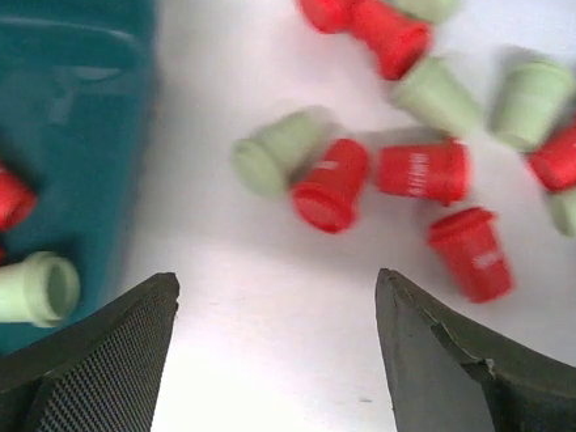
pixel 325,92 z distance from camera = 29.7 centimetres.
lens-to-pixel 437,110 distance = 27.2 centimetres.
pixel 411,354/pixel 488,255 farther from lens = Pixel 488,255.
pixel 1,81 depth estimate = 29.0 centimetres.
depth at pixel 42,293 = 23.3 centimetres.
